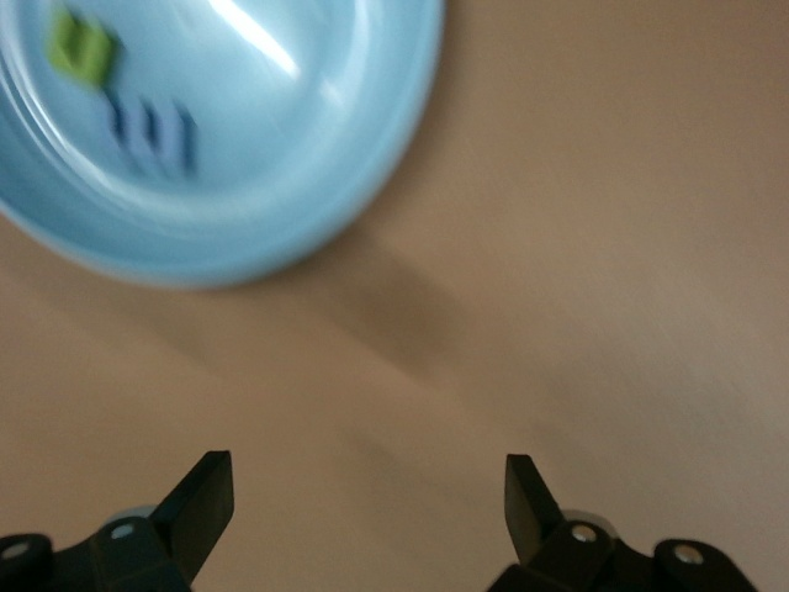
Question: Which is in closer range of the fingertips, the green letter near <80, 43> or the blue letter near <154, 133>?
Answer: the blue letter

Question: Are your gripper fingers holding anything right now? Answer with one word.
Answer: No

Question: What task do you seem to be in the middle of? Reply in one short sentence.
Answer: I seem to be moving small letter-like pieces onto or off a plate.

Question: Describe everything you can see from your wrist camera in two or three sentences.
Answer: A shiny light blue plate, cut off by the edge of the view, sits at the upper left on a plain tan surface. On it are two blurry letter-like pieces, one yellow-green and one bluish-purple. My two black gripper fingers are at the bottom, spread apart with nothing between them.

